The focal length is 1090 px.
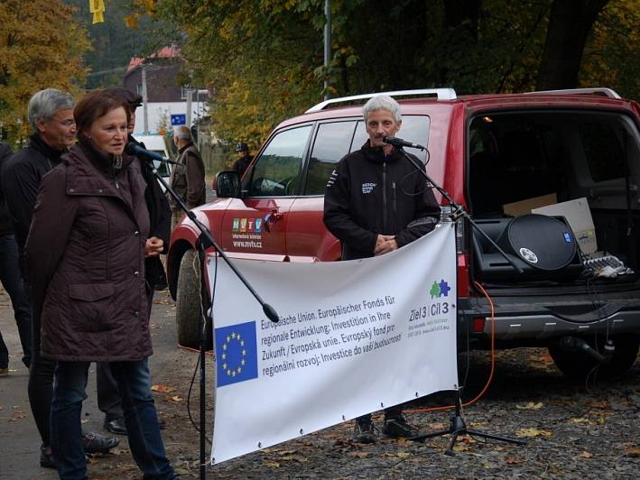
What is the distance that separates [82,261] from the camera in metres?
4.58

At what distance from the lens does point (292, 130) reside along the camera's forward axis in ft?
26.4

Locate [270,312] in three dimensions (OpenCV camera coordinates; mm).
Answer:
(-205, 299, 4507)

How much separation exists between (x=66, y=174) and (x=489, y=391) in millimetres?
3804

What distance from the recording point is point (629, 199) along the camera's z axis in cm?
733

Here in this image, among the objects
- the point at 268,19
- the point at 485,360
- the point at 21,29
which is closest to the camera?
the point at 485,360

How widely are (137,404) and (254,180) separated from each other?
3.81 metres

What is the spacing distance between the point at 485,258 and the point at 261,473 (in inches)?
86.4

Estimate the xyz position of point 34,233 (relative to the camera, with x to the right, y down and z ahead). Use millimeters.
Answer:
(-1190, -28, 4564)

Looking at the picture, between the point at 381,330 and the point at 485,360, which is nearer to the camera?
the point at 381,330

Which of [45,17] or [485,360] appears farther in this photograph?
[45,17]

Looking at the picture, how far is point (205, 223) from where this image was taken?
29.6ft

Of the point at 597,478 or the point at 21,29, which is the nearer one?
the point at 597,478

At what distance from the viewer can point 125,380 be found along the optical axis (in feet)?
15.7

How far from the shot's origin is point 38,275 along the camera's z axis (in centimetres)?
457

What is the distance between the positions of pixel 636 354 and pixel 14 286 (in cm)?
439

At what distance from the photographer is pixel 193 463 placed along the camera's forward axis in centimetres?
553

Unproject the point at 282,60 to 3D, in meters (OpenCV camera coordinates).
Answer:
(-0.61, -2.95, 17.92)

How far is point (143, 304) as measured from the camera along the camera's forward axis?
4.71 meters

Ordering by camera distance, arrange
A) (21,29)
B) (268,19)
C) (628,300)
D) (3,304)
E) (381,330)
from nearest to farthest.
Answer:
(381,330) → (628,300) → (3,304) → (268,19) → (21,29)

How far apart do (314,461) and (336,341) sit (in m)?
0.70

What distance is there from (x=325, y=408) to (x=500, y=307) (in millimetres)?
1687

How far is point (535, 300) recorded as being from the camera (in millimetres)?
6655
